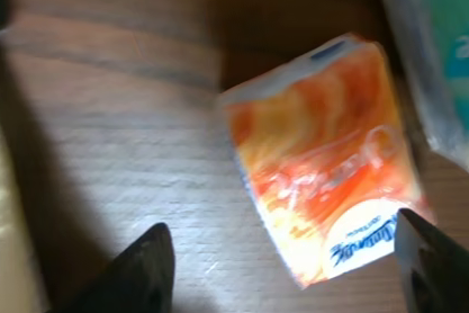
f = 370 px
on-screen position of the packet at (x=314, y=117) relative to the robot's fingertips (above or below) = above
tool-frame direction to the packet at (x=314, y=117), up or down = up
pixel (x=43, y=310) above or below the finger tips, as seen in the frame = below
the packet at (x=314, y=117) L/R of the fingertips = right
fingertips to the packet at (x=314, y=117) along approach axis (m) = 0.021
